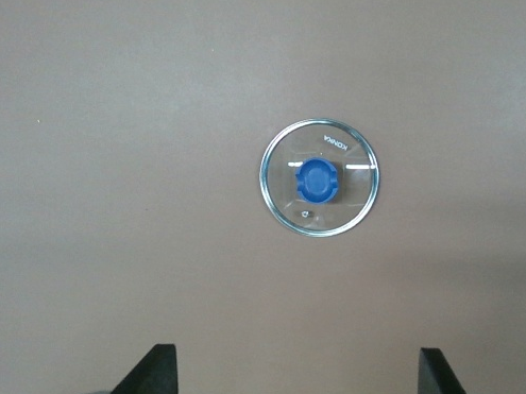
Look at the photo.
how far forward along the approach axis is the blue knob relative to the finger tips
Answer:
39.7 cm.
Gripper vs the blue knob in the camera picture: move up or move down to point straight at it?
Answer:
Up.
